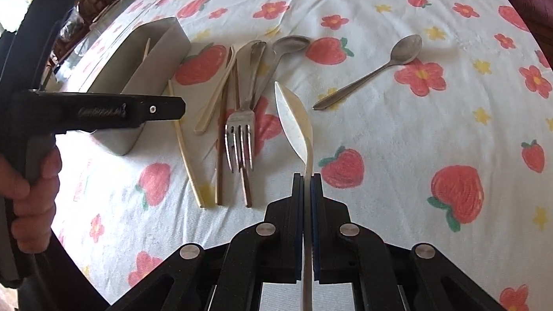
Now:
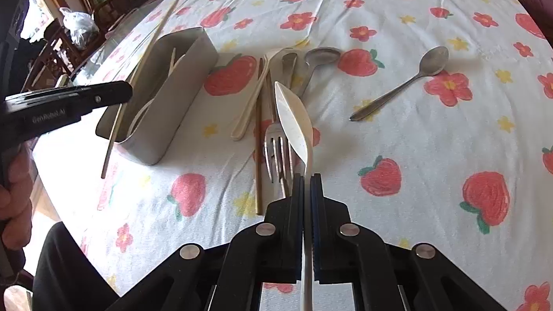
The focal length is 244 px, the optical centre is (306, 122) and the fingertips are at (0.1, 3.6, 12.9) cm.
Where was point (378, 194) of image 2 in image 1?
[339, 186]
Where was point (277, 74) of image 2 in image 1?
[244, 63]
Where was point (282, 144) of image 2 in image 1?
[242, 132]
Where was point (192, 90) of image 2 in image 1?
[163, 80]
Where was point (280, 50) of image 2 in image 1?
[251, 39]
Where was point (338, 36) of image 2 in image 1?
[309, 25]
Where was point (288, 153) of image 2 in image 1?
[249, 143]
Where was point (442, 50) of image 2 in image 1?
[415, 38]
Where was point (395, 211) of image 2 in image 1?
[357, 204]
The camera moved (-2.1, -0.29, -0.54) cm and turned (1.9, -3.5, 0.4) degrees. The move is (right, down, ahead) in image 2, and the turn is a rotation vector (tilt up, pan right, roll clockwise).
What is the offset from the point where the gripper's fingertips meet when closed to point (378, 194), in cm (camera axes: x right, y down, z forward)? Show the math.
Match in image 1: (339, 186)
Lens distortion: too large to triangulate
Estimated depth ~ 18.2 cm
Right of the camera ~ 5.7 cm
Down from the camera ~ 5.8 cm
Offset = (right, down, depth) - fingertips = (5.7, 5.8, 18.2) - (0.1, 3.6, 12.9) = (5.6, 2.2, 5.3) cm
Would closing now pinch that exact spot? no
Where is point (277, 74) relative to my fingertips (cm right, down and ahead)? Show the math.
Match in image 1: (244, 63)
Lens distortion: too large to triangulate
Estimated depth ~ 28.2 cm
Right of the camera ~ -3.4 cm
Down from the camera ~ -5.7 cm
Offset = (right, down, depth) - fingertips = (-3.4, -5.7, 28.2) - (0.1, 3.6, 12.9) = (-3.5, -9.3, 15.3) cm
Would closing now pinch that exact spot? no
